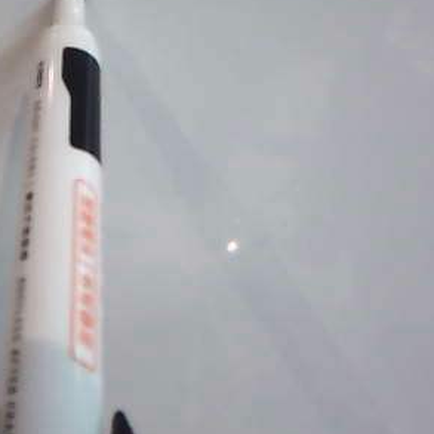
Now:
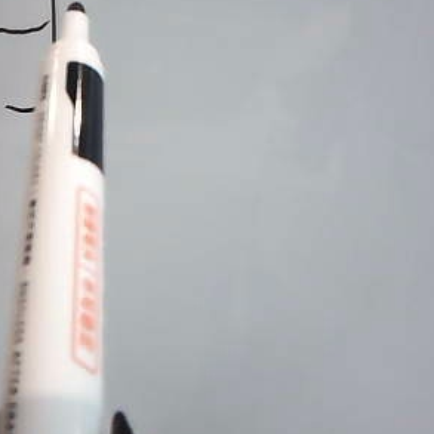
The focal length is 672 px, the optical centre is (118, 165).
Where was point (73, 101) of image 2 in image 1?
moved
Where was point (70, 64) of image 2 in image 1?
moved
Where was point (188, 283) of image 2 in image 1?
out of view
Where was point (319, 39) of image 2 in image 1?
out of view
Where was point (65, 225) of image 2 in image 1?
moved
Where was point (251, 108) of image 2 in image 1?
out of view
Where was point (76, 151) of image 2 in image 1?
moved
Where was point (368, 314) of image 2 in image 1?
out of view
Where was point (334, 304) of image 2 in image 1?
out of view
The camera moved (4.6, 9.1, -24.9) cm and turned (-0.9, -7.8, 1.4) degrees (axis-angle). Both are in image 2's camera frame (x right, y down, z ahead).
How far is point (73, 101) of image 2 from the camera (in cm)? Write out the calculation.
Match in image 1: it moved, so can't triangulate
Depth ≈ 13.2 cm
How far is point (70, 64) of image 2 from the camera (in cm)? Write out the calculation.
Match in image 1: it moved, so can't triangulate
Depth ≈ 13.9 cm
